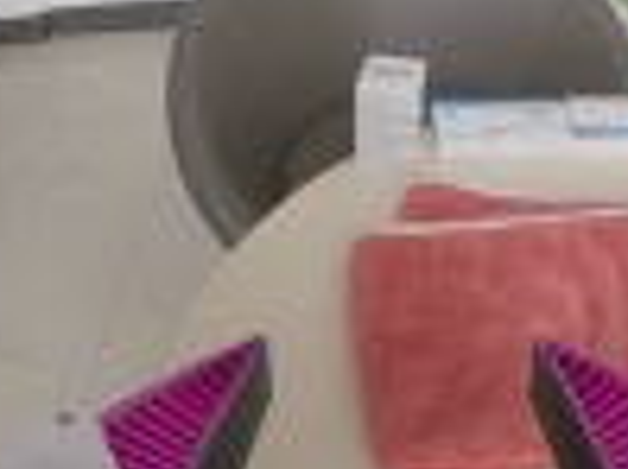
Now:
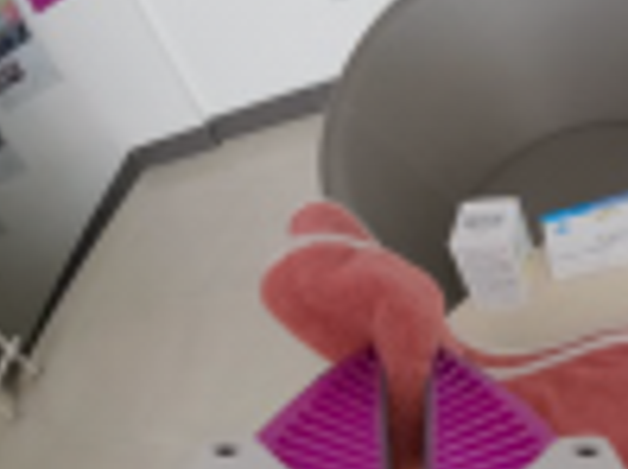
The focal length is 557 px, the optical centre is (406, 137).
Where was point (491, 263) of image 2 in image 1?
[393, 113]
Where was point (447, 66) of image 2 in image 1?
out of view
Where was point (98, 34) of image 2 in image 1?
out of view
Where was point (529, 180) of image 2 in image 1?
hidden
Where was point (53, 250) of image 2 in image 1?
out of view
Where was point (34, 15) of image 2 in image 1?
out of view
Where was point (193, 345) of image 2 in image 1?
out of view
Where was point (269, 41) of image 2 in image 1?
out of view
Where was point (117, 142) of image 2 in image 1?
out of view
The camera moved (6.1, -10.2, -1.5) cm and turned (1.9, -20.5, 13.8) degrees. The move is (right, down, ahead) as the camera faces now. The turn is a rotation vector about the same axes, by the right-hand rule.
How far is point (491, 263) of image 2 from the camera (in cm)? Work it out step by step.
Match in image 1: (393, 113)
Lens distortion: small
Corrected for the turn = (393, 113) rotated by (-1.9, 20.5, -13.8) degrees = (594, 110)
Shift in y = 110 - 263 = -153 px
Pixels from centre = 110 - 137 = -27 px
Depth = (focal length * move down - pixels from centre * move ahead) / shift = (557 * (-10.2) - (-27) * (-1.5)) / (-153) = (-5681.4 - 40.5) / (-153) = -5721.9 / (-153) = 37.4 cm
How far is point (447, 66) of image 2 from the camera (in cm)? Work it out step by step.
Match in image 1: out of view, so can't triangulate
Estimated depth ~ 99.0 cm
